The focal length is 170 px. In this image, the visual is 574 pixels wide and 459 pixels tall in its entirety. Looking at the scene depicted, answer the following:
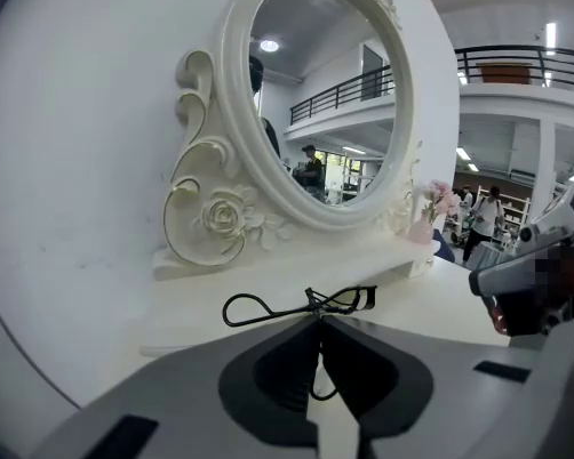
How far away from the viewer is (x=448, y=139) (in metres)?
0.61

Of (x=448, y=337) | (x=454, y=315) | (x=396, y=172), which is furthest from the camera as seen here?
(x=396, y=172)

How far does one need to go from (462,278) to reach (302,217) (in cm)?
57.5

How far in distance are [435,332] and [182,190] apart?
1.598 feet

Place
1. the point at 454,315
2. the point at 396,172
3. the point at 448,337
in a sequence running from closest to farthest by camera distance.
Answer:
1. the point at 448,337
2. the point at 454,315
3. the point at 396,172

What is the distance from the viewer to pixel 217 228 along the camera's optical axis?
0.776 ft

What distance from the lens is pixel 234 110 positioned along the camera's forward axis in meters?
0.20

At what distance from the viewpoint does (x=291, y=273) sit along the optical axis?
0.29m

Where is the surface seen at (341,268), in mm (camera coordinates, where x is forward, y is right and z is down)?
(303, 99, 73)

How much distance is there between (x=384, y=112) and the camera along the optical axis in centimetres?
272.4

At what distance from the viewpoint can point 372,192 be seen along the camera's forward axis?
0.42 m

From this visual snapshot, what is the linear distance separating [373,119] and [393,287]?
3890 millimetres

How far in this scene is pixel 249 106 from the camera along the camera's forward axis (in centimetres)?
21.2

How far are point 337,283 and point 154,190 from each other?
309 mm

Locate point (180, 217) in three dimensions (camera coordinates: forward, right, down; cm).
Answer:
(22.2, -14.5, -1.6)

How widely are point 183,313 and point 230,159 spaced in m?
0.21

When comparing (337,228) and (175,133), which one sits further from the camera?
(337,228)

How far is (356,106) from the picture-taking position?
3.30 metres

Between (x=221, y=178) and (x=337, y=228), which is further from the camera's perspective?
(x=337, y=228)

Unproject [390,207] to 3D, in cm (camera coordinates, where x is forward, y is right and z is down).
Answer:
(44.6, 30.0, -6.7)

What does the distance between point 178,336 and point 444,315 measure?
1.551 ft

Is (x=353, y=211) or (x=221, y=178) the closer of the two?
(x=221, y=178)

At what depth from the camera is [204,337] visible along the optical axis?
0.16 meters
